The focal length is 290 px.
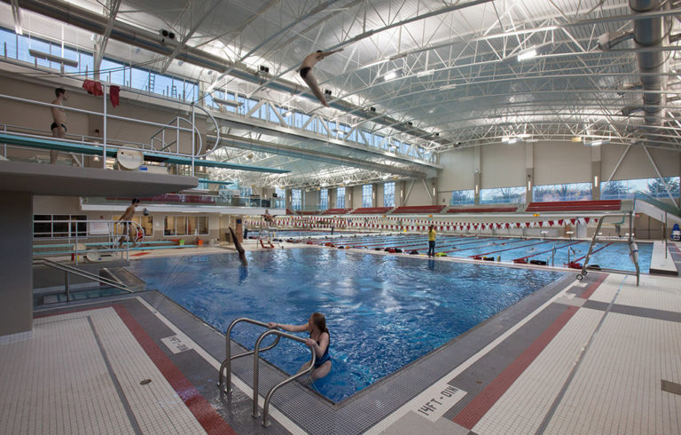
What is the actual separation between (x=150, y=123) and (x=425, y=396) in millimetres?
5254

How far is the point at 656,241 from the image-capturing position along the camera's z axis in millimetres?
23672

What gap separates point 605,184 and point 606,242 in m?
7.32

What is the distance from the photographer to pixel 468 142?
33.0 meters

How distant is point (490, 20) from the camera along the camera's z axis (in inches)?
512

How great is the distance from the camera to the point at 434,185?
3812cm

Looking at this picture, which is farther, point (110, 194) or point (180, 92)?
point (180, 92)

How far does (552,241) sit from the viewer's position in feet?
79.5

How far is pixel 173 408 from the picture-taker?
9.53 feet

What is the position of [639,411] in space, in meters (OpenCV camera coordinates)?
(2.94, 1.91, 2.83)

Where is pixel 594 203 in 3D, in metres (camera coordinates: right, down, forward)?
(22.62, -1.22, 25.66)

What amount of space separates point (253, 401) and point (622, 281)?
1082 centimetres

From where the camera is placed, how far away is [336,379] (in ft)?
12.6

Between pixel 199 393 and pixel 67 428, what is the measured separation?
1084 mm

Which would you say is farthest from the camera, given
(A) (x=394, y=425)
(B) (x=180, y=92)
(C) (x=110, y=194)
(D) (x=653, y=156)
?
(D) (x=653, y=156)

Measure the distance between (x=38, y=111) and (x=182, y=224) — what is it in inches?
374

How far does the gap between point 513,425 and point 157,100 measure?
18.9 meters

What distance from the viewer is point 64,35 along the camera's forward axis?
13.8m

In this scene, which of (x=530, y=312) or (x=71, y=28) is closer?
(x=530, y=312)

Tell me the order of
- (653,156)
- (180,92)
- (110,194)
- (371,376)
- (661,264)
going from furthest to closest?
(653,156)
(180,92)
(661,264)
(110,194)
(371,376)

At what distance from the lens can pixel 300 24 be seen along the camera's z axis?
513 inches

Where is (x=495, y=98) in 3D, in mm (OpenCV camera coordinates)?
(11446, -8757, 21312)

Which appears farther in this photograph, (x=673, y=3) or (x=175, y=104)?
(x=175, y=104)
